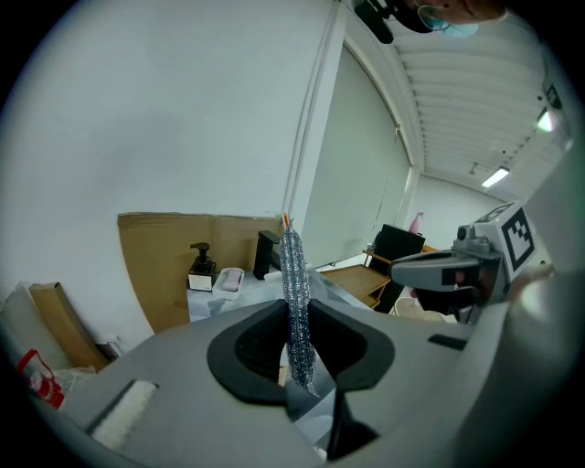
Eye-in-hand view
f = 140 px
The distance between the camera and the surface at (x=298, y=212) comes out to 618 mm.
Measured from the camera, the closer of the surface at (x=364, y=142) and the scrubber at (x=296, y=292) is the scrubber at (x=296, y=292).
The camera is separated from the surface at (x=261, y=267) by 458 mm.
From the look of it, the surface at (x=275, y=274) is 489 mm from the camera.
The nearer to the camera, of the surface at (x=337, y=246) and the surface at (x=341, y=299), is the surface at (x=341, y=299).
